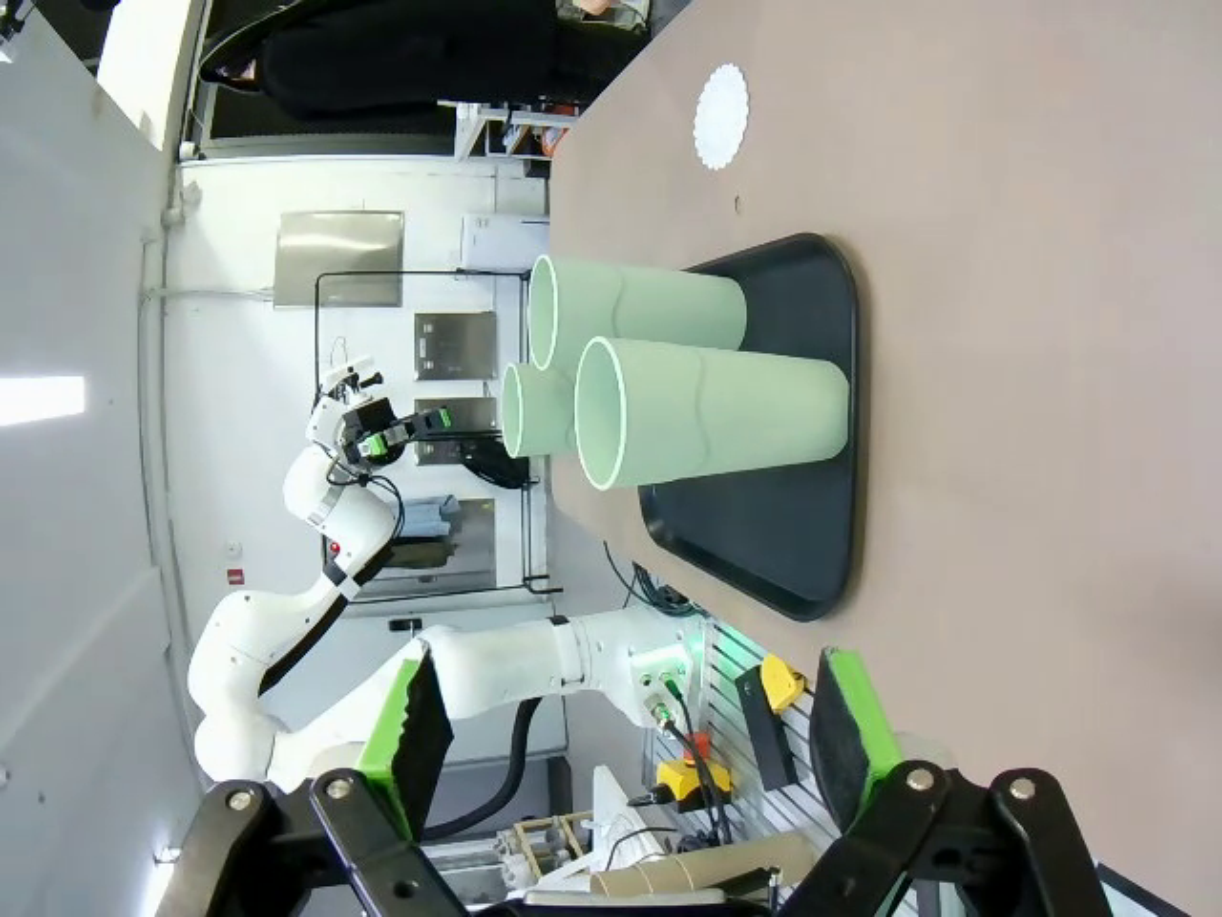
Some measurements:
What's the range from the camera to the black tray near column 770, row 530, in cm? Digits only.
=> 51.5
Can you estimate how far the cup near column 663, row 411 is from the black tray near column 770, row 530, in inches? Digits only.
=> 7.6
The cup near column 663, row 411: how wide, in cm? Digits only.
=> 7.1
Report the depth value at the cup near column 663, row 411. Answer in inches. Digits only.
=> 14.2
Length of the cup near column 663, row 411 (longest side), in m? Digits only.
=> 0.170
